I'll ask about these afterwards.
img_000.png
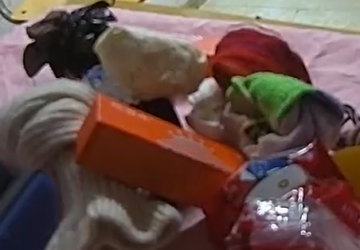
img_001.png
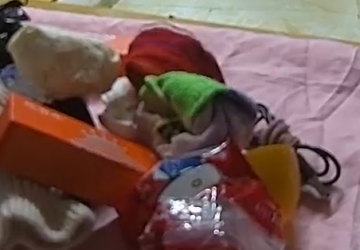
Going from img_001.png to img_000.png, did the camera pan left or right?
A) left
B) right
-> A
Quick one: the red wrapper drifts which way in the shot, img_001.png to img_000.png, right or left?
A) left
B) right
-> B
